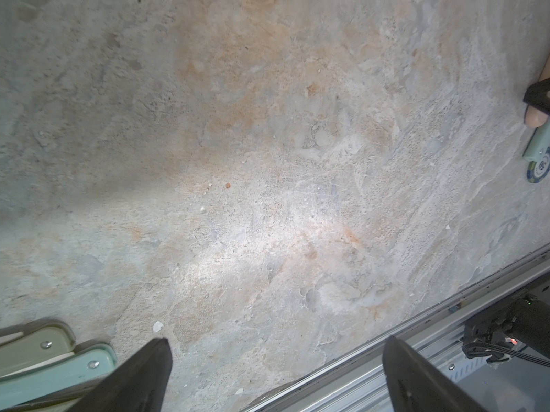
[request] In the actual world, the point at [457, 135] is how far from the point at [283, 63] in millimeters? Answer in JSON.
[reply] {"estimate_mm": 183}
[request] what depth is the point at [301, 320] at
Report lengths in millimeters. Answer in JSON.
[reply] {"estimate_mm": 220}
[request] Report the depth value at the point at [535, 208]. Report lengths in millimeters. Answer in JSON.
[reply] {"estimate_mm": 299}
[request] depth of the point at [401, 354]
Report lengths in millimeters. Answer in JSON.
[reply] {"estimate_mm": 77}
